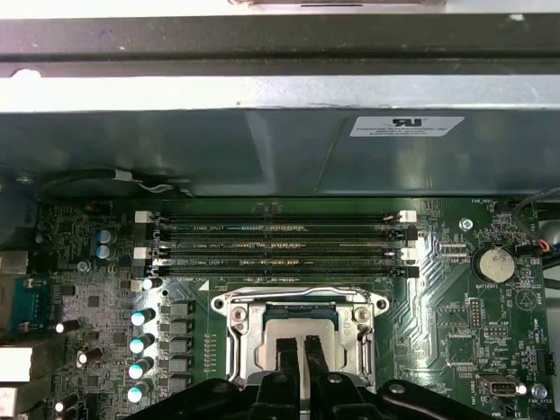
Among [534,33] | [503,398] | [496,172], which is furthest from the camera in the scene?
[503,398]

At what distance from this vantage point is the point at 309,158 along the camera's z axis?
5.55 inches

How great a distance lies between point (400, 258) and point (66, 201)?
201mm

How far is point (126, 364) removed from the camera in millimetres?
203

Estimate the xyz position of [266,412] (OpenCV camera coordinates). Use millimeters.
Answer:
(-3, 51, 89)

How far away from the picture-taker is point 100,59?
6.8 centimetres

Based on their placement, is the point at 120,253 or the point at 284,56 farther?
the point at 120,253

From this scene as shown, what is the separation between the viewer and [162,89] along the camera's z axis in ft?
0.221

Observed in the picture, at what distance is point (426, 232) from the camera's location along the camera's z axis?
212 millimetres

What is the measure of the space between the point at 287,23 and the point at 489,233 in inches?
7.70

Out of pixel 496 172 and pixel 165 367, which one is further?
pixel 165 367

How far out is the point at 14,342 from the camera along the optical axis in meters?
0.186

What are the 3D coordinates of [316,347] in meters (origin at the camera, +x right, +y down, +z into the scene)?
(0.015, 0.056, 0.145)

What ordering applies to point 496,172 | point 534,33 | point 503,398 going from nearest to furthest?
1. point 534,33
2. point 496,172
3. point 503,398

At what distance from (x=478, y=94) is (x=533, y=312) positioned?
19.4 centimetres

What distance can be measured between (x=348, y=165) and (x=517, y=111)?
8.4 cm

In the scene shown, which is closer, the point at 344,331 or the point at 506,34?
the point at 506,34

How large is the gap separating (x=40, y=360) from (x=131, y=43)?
189mm

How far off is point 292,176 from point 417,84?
0.104 meters

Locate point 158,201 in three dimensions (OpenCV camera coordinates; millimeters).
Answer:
(-73, -5, 215)

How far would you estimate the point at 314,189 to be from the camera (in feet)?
0.648

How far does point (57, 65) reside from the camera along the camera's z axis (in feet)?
0.224

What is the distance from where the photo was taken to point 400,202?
0.699ft
